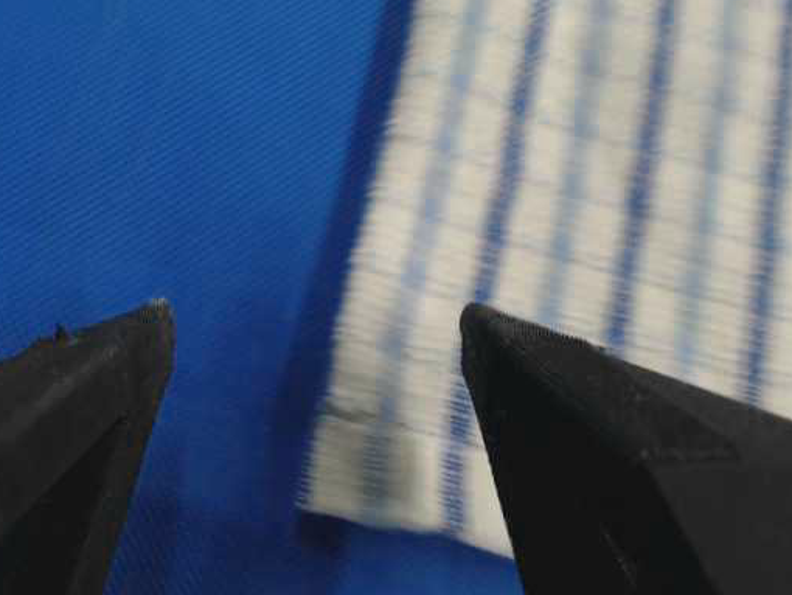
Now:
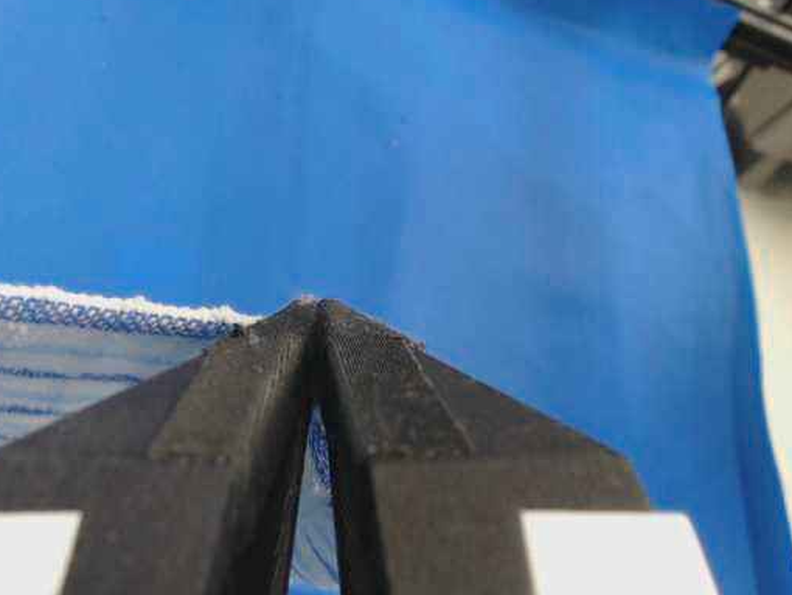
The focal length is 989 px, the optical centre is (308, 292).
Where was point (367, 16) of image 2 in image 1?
out of view
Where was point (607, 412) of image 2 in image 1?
out of view
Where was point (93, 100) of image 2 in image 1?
out of view
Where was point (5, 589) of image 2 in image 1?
moved
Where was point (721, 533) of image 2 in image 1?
out of view
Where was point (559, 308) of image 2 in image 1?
out of view
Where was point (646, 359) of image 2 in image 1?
out of view
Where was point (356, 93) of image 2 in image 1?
out of view
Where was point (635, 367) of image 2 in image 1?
out of view
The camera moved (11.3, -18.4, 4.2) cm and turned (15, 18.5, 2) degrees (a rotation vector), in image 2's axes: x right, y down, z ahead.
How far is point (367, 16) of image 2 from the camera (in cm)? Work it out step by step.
Match in image 1: out of view, so can't triangulate
Depth ≈ 40.8 cm
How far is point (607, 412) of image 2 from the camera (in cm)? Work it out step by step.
Match in image 1: out of view, so can't triangulate
Depth ≈ 36.2 cm
